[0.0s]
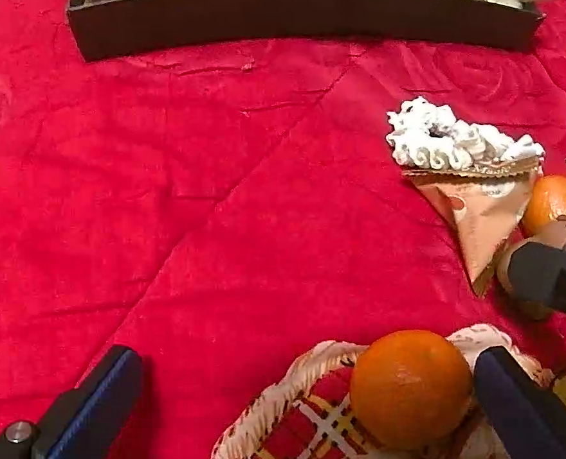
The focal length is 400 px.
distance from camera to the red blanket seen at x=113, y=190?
Depth: 15.4 cm.
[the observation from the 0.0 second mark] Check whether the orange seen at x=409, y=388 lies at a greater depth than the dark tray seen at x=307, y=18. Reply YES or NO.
NO
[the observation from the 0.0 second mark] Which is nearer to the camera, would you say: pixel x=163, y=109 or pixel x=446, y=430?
pixel x=446, y=430
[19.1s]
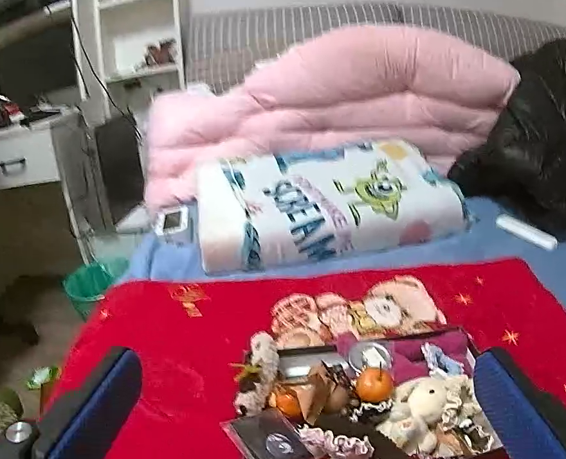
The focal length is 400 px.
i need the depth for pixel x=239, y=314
About 65.0 cm.
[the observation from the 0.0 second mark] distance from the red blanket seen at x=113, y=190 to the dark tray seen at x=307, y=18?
Roughly 14.3 cm.
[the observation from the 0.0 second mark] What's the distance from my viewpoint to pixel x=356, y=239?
The depth is 15.2 cm.
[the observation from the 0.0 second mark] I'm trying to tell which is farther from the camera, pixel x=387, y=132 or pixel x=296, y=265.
Pixel x=387, y=132 is the more distant one.
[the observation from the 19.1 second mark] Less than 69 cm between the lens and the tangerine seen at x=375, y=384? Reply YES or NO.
YES
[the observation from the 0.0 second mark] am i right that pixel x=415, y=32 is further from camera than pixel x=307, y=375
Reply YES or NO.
YES
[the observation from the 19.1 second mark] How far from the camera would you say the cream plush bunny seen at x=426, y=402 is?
About 37.4 cm from the camera.
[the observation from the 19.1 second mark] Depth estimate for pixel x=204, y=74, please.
Around 125.5 cm.
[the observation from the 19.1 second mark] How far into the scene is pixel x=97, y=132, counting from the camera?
111.7 cm or so.
